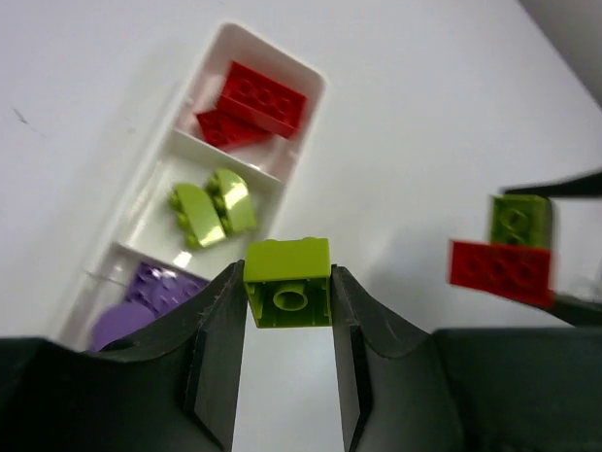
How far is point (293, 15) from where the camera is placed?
36.5 cm

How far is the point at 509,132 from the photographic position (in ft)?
1.497

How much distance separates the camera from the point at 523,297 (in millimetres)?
224

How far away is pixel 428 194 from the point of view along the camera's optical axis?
15.40 inches

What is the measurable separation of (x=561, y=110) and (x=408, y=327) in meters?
0.564

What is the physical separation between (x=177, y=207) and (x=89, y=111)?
0.327 feet

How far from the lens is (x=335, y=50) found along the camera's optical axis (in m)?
0.377

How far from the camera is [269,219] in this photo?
0.273m

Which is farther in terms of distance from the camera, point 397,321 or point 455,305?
point 455,305

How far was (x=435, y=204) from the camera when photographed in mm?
392

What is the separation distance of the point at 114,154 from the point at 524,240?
0.292 meters

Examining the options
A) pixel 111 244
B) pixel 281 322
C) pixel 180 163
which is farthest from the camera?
pixel 180 163

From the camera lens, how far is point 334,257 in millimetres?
339

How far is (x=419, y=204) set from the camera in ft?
1.264

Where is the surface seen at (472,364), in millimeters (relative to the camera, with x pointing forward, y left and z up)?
(33, -15, -12)

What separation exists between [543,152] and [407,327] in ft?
1.630

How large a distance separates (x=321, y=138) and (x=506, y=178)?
240mm

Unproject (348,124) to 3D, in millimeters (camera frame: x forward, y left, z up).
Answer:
(368, -46, 98)

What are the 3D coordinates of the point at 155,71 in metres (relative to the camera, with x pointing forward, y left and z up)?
(0.305, 0.117, 0.124)

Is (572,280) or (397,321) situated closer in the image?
(397,321)

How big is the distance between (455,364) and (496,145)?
1.557 ft

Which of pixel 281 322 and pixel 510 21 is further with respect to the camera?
pixel 510 21

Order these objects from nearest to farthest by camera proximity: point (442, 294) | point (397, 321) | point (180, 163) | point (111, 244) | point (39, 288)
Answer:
point (397, 321), point (111, 244), point (39, 288), point (180, 163), point (442, 294)
